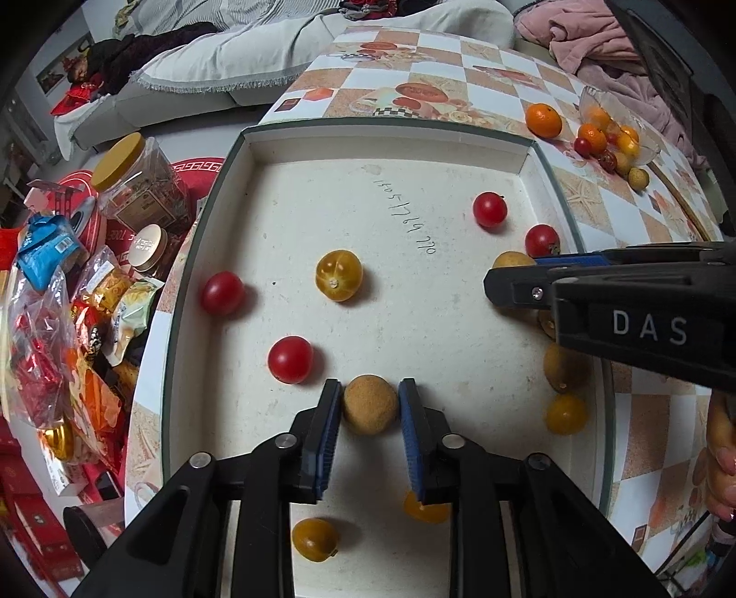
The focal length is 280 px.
which one is more distant the point at (349, 454) or the point at (273, 120)
1: the point at (273, 120)
2: the point at (349, 454)
1
In this photo, does the point at (347, 222) lie less than 30 cm from the point the shot was taken from?
1: No
2: Yes
2
How much extra depth does the point at (574, 225) have over the point at (349, 415) (centimeters)?
2.1 cm
What's the distance from my viewpoint to the point at (275, 100)?
1: 147.1 cm
2: 81.7 cm
2
Please determine how far apart the point at (222, 180) and the point at (349, 454) are.
1: 72.4 cm
2: 34.8 cm
3: 16.8 cm
3
If you stretched a string from the point at (275, 100) straight to the point at (273, 120), how long would it be?
1: 43.3 cm
2: 92.8 cm
2
distance from camera to the point at (222, 180)?
1: 10.0 cm
2: 5.1 cm
3: 7.2 cm
4: 14.1 cm
4
